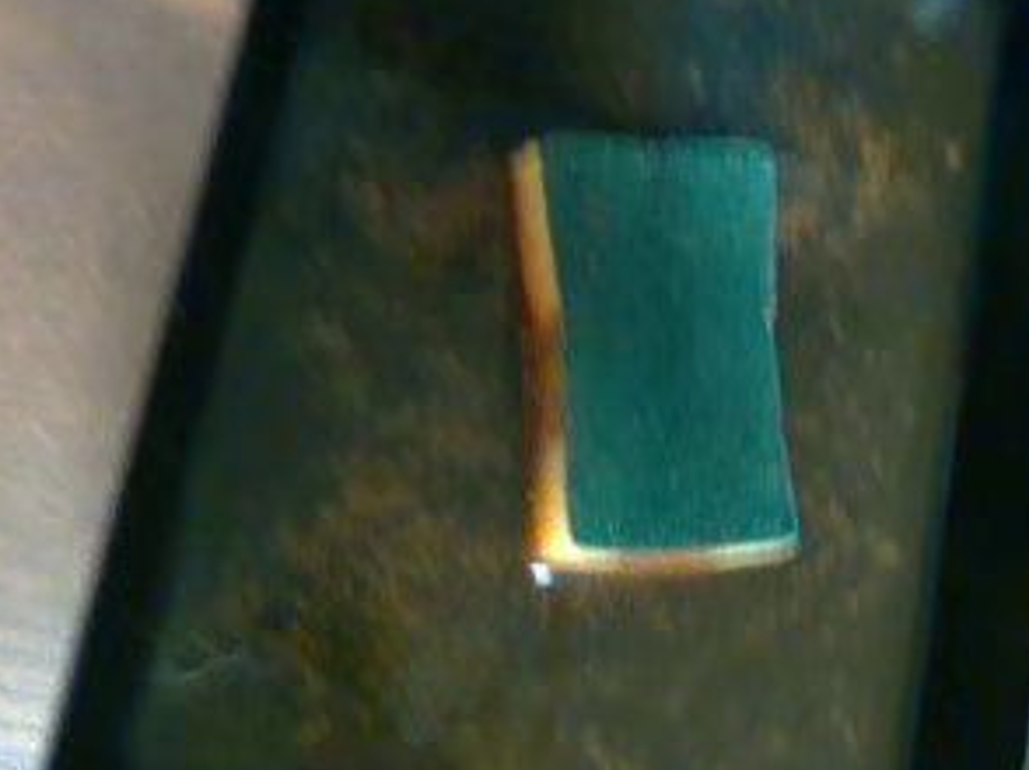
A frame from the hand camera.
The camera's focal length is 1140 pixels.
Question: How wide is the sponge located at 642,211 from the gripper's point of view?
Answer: The sponge located at 642,211 is roughly 5.2 centimeters across.

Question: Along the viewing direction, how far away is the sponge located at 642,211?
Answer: Measured from the camera, the sponge located at 642,211 is 24.0 centimeters away.

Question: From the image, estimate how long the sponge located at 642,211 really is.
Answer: The estimate for the length of the sponge located at 642,211 is 9.1 centimeters.

